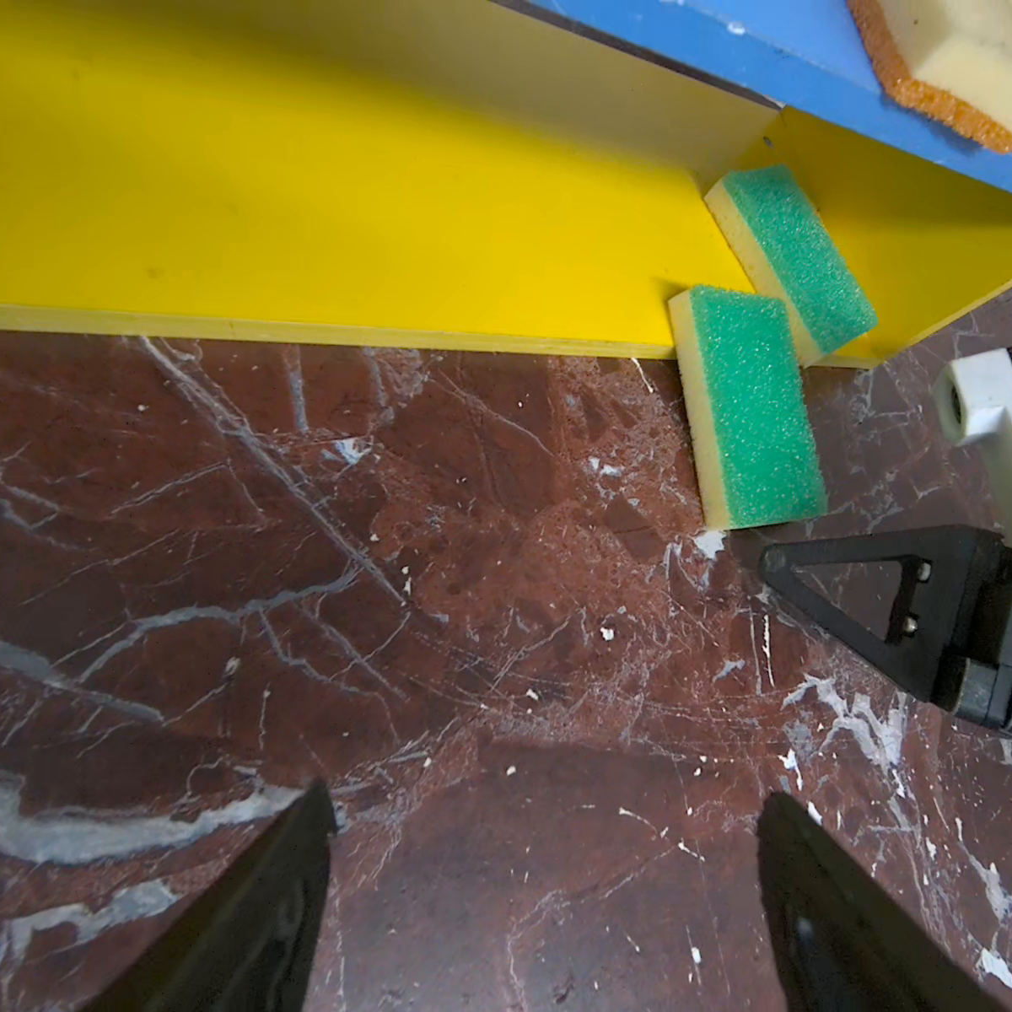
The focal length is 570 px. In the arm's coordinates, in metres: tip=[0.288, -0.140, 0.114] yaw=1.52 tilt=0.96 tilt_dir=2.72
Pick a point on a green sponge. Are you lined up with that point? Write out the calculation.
Green sponge: at (750, 411)
Where the gripper would land if lowered straight down: (384, 800)
Error right in the image ≈ 0.159 m
Error up in the image ≈ 0.161 m
Image right, in the arm's axes = (cos(yaw), sin(yaw)) = (cos(1.52), sin(1.52)) = (0.051, 0.999)
Image up, in the arm's axes = (-sin(yaw), cos(yaw)) = (-0.999, 0.051)
Move = error right × image right + error up × image up = 0.159 × (0.051, 0.999) + 0.161 × (-0.999, 0.051) = (-0.153, 0.167) m
Target = tip + move = (0.288, -0.140) + (-0.153, 0.167) = (0.135, 0.027) m
Length of the move = √((-0.153)² + 0.167²) = 0.226 m
Lined up (within 0.02 m)? 0.226 ≥ 0.02, so no
